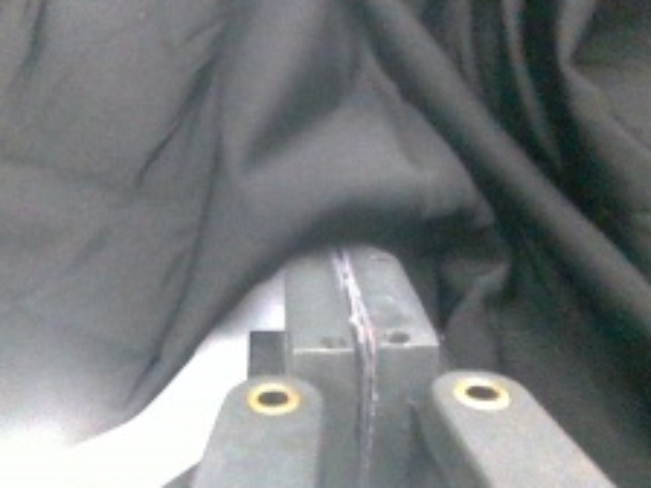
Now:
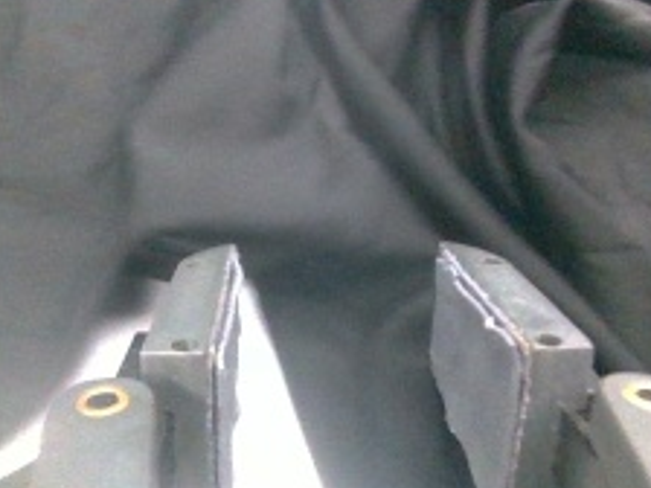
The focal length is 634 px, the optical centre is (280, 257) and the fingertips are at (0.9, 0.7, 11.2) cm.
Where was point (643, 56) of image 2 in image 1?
out of view
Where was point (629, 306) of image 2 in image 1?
out of view
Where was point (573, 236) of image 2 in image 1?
[625, 194]
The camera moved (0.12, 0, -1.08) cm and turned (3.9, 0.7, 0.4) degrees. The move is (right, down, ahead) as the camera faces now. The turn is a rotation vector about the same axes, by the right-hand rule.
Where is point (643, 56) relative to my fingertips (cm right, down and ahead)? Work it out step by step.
Same point in image 1: out of view, so can't triangulate
Depth ≈ 12.8 cm
Right of the camera = (x - centre x) · depth / focal length = (643 - 280) · 12.8 / 634 = 7.3 cm
Down from the camera = (y - centre y) · depth / focal length = (56 - 257) · 12.8 / 634 = -4.1 cm
From the fingertips = (right, down, depth) - fingertips = (7.3, -4.1, 12.8) - (0.9, 0.7, 11.2) = (6.4, -4.8, 1.6) cm
Between the fingers? no
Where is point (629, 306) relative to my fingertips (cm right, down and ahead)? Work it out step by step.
Same point in image 1: out of view, so can't triangulate
Depth ≈ 10.9 cm
Right of the camera = (x - centre x) · depth / focal length = (629 - 280) · 10.9 / 634 = 6.0 cm
Down from the camera = (y - centre y) · depth / focal length = (306 - 257) · 10.9 / 634 = 0.8 cm
From the fingertips = (right, down, depth) - fingertips = (6.0, 0.8, 10.9) - (0.9, 0.7, 11.2) = (5.1, 0.1, -0.3) cm
Between the fingers? no
